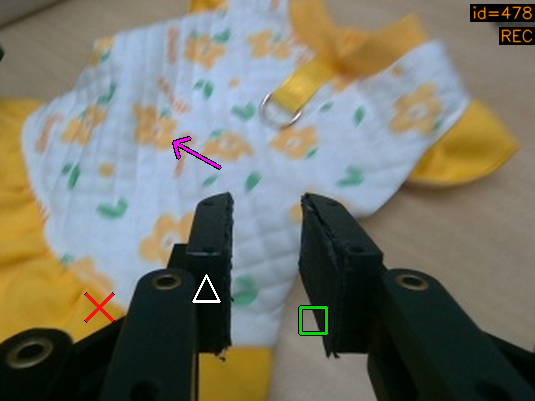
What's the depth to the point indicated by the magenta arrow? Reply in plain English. Its depth is about 21.4cm.
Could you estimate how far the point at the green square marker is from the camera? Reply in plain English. Roughly 17.1cm.
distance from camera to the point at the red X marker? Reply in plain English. 16.2cm from the camera.
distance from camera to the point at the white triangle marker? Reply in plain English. It's roughly 7.5cm from the lens.
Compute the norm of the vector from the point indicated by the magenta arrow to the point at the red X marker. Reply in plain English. They're about 10.2cm apart.
